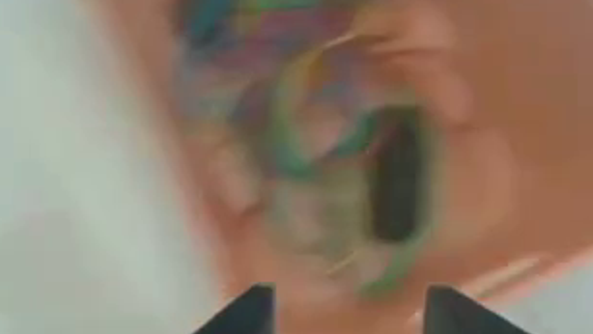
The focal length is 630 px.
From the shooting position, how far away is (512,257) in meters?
0.241

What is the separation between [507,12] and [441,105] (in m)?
0.043

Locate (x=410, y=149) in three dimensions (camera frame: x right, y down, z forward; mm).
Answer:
(45, -6, 251)

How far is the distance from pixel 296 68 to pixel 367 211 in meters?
0.063

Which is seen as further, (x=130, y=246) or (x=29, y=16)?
(x=29, y=16)

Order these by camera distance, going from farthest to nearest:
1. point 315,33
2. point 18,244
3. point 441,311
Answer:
point 315,33 > point 18,244 > point 441,311

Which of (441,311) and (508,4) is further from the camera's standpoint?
(508,4)

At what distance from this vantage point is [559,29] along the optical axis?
220 millimetres

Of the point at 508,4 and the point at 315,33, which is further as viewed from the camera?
the point at 315,33

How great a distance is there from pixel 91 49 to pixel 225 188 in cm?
8.2

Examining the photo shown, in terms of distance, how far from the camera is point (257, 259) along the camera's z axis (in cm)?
23.6

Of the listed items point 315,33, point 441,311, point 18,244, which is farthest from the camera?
point 315,33

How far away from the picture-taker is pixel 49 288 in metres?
0.232

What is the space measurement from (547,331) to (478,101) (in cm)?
9.7

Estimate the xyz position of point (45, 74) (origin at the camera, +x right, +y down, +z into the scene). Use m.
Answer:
(-0.101, -0.037, 0.255)

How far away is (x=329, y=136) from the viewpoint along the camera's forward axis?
0.248 metres

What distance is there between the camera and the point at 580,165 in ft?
0.727

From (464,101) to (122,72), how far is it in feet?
0.459

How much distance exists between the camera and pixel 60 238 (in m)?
0.237

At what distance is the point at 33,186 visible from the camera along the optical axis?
0.242 metres

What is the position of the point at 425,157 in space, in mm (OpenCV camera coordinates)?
(51, -3, 252)

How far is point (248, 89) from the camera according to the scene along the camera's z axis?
246 mm

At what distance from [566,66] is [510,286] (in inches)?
3.38
